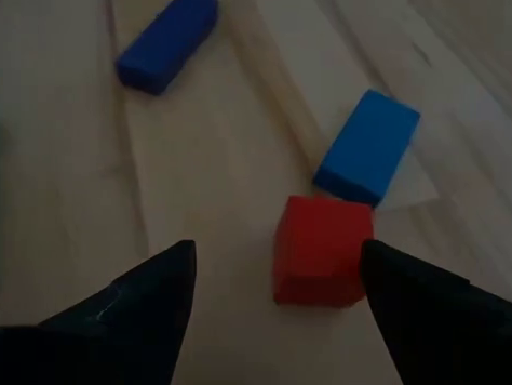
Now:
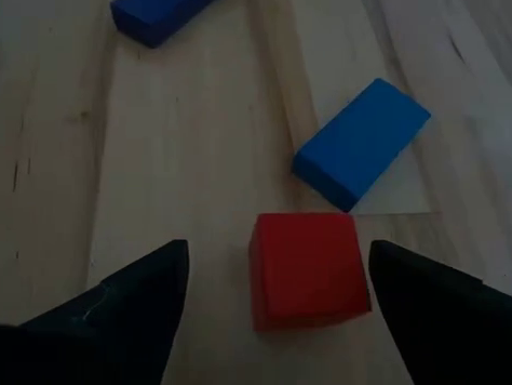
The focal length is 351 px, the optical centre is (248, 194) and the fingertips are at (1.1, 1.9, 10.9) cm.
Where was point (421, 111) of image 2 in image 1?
[411, 113]
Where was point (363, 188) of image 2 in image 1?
[383, 188]
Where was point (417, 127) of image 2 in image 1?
[412, 127]
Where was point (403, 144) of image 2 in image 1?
[405, 144]
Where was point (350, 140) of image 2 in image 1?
[361, 147]
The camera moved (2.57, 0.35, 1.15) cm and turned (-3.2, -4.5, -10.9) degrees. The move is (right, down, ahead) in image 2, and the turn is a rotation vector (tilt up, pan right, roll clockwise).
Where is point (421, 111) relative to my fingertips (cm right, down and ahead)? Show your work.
In image 1: (411, 113)
Lens distortion: small
With the camera's turn undone = (411, 113) rotated by (3.2, 4.5, 10.9) degrees = (463, 125)
Parallax in x = 463 - 421 = 42 px
Pixels from centre = 463 - 248 = 215 px
Depth = (focal length × move right - pixels from centre × move ahead) / parallax = (351 × 2.57 - 215 × 1.15) / 42 = (902.07 - 247.25) / 42 = 654.82 / 42 = 15.6 cm
Right of the camera = (x - centre x) × depth / focal length = (421 - 248) × 15.6 / 351 = 7.7 cm
Down from the camera = (y - centre y) × depth / focal length = (111 - 194) × 15.6 / 351 = -3.7 cm
From the fingertips = (right, down, depth) - fingertips = (7.7, -3.7, 15.6) - (1.1, 1.9, 10.9) = (6.6, -5.6, 4.7) cm
Would the fingertips close on that exact spot? no
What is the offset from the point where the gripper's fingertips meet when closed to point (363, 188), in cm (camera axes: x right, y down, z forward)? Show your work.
In image 1: (383, 188)
Lens distortion: small
With the camera's turn undone = (383, 188) rotated by (3.2, 4.5, 10.9) degrees = (416, 197)
Parallax in x = 416 - 363 = 53 px
Pixels from centre = 416 - 248 = 168 px
Depth = (focal length × move right - pixels from centre × move ahead) / parallax = (351 × 2.57 - 168 × 1.15) / 53 = (902.07 - 193.2) / 53 = 708.87 / 53 = 13.4 cm
Right of the camera = (x - centre x) × depth / focal length = (363 - 248) × 13.4 / 351 = 4.4 cm
Down from the camera = (y - centre y) × depth / focal length = (188 - 194) × 13.4 / 351 = -0.2 cm
From the fingertips = (right, down, depth) - fingertips = (4.4, -0.2, 13.4) - (1.1, 1.9, 10.9) = (3.3, -2.1, 2.5) cm
Would the fingertips close on that exact spot? no
